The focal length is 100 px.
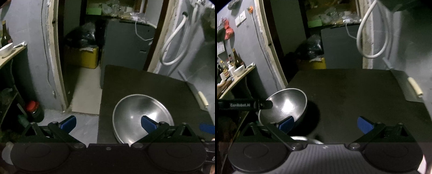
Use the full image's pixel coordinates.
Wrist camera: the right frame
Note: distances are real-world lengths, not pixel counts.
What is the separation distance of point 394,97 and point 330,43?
872 mm

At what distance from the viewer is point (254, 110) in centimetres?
14.1

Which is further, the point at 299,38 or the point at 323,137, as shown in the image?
the point at 299,38

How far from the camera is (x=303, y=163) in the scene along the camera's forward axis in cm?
3.9

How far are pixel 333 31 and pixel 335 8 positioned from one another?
104.8 cm

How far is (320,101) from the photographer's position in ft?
0.914

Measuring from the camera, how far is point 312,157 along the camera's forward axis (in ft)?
0.145

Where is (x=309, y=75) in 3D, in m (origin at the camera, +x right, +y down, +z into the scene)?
(-0.067, -0.065, 0.402)

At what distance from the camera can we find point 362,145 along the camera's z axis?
0.052m

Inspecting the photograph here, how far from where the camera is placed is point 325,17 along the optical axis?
1.433 m

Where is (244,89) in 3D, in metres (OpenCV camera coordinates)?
(-0.889, -0.017, 0.811)

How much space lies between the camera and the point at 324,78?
0.368m

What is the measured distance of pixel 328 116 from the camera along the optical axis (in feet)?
0.776

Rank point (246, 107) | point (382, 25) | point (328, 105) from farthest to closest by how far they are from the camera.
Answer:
point (382, 25) → point (328, 105) → point (246, 107)

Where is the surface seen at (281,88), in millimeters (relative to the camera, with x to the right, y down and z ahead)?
(-444, -28, 917)

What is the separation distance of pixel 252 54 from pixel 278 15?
0.926 metres

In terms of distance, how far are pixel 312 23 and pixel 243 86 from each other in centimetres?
151.1

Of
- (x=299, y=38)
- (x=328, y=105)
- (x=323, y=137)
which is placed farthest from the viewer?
(x=299, y=38)

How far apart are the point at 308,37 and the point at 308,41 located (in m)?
0.269

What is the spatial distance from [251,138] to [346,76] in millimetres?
348

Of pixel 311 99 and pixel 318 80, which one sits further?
pixel 318 80

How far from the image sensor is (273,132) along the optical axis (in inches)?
2.67

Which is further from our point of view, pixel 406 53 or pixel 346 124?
pixel 406 53
